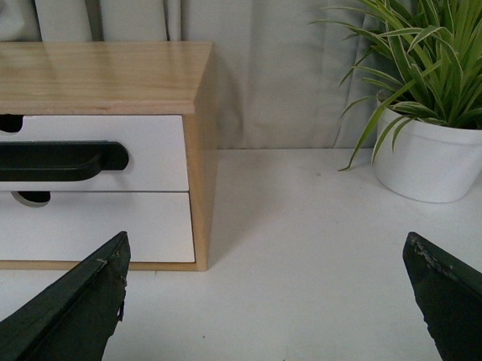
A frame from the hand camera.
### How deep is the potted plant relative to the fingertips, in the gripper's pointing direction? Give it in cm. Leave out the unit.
27.0

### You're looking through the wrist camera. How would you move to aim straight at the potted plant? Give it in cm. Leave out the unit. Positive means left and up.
[-19.2, 1.6]

